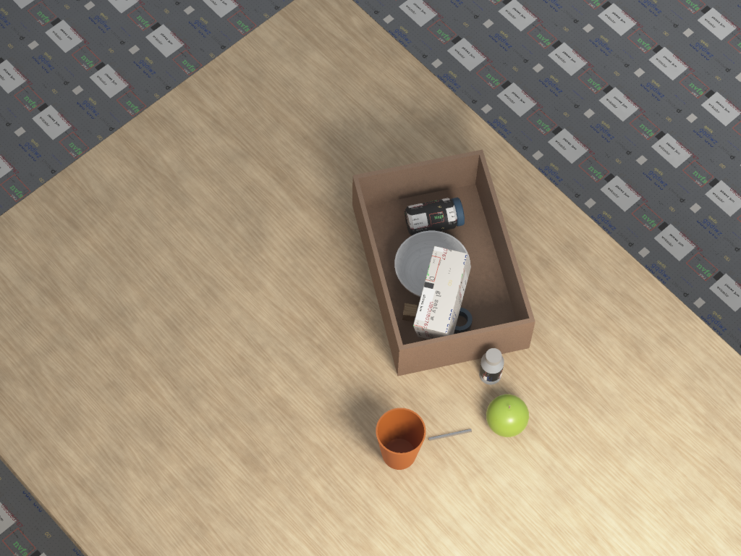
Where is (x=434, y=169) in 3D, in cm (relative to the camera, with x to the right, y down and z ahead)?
(12.5, -21.1, 349.6)

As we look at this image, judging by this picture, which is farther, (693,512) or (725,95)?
(725,95)

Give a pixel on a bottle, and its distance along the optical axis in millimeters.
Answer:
(491,366), 3334 millimeters

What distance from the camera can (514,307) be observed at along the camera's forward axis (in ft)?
11.295

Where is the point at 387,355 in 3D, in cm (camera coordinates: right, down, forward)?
(3.3, 14.7, 342.0)

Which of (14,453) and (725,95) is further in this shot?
(725,95)

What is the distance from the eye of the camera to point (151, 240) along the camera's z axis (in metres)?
3.523

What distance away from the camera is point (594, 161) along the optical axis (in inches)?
175.84

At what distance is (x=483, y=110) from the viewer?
14.859 feet

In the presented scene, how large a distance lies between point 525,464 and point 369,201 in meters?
0.618

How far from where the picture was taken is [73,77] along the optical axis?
4556mm

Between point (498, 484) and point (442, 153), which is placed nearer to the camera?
point (498, 484)

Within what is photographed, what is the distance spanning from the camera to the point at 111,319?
135.66 inches

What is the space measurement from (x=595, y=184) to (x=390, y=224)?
104.1 centimetres

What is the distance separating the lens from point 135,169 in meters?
3.595

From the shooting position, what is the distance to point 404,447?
3332 millimetres

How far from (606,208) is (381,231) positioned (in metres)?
1.038

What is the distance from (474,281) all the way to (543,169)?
103.1cm
